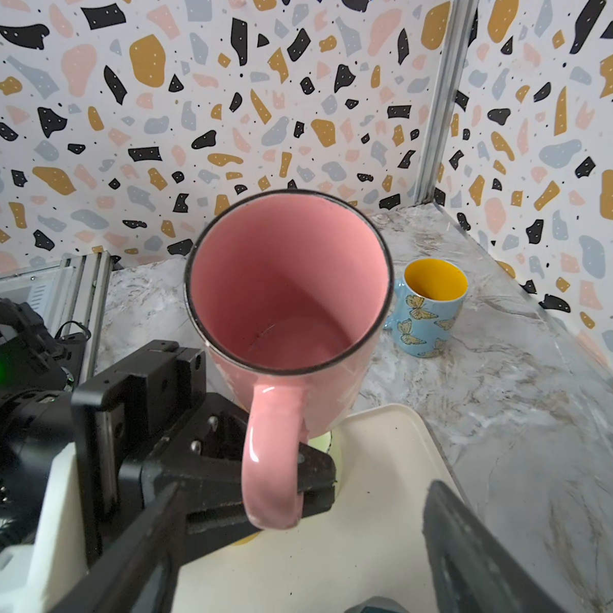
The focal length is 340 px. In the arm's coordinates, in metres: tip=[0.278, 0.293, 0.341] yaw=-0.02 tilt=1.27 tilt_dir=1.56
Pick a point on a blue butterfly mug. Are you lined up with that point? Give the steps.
Blue butterfly mug: at (427, 315)
Going straight down, the gripper lands: below the image
Error right in the image ≈ 0.161 m
Error up in the image ≈ 0.282 m
Image right, in the arm's axes = (cos(yaw), sin(yaw)) = (cos(-0.02), sin(-0.02)) = (1.000, -0.020)
Image up, in the arm's axes = (-sin(yaw), cos(yaw)) = (0.020, 1.000)
Move = error right × image right + error up × image up = 0.161 × (1.000, -0.020) + 0.282 × (0.020, 1.000) = (0.167, 0.279) m
Target = tip + move = (0.278, 0.293) + (0.167, 0.279) = (0.445, 0.572) m
Distance to move = √(0.167² + 0.279²) = 0.325 m
Lined up (within 0.02 m)? 0.325 ≥ 0.02, so no
